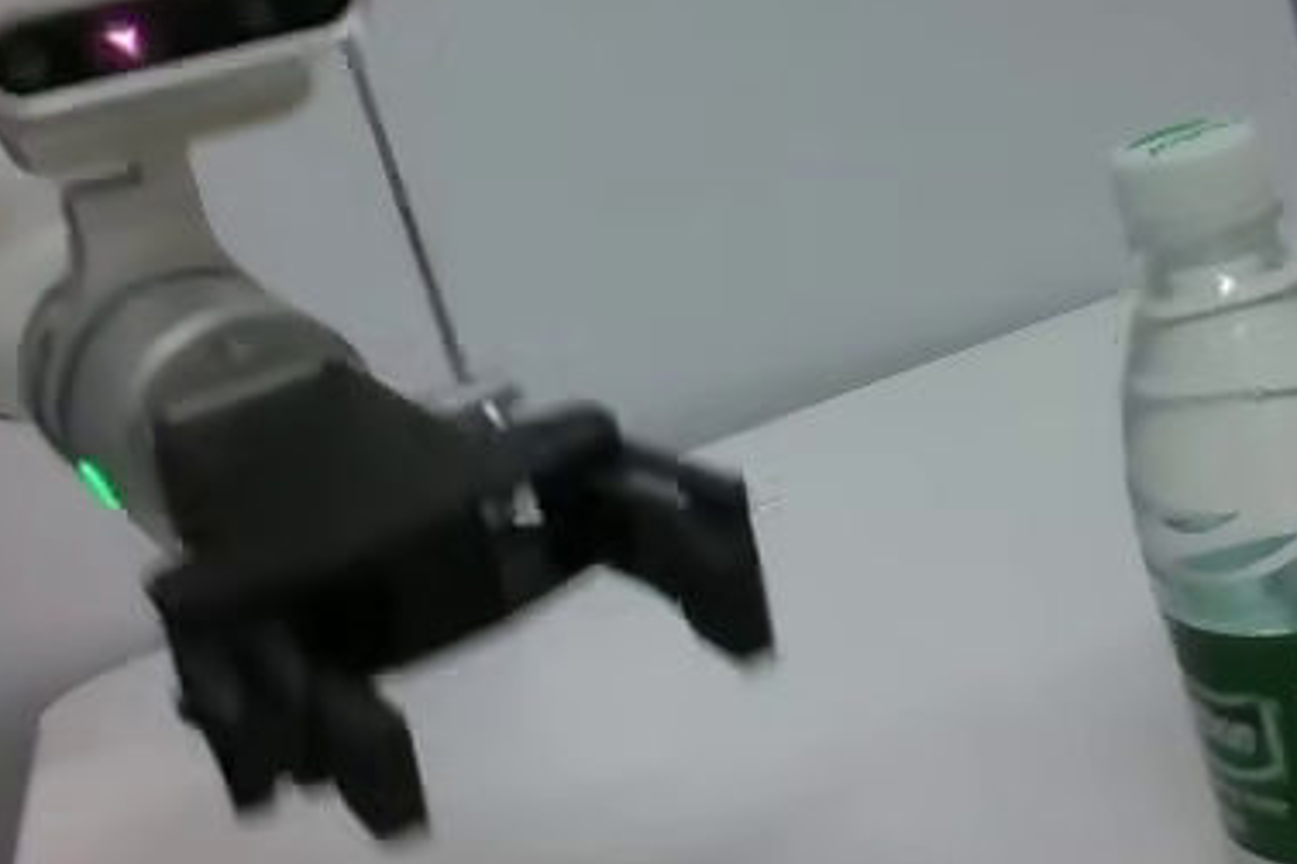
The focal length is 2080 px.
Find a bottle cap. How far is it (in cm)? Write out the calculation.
Position in the image: (1188, 184)
Edge pixels: (1120, 203), (1261, 158)
Apparent size = sqrt((1261 - 1120)^2 + (203 - 158)^2) = 148 px
Actual size ≈ 2.9 cm
Depth = focal length * actual size / apparent size = 2080 * 2.9 / 148 = 40.8 cm
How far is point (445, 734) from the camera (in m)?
0.68
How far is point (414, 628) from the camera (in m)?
0.40
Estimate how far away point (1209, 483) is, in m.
0.42
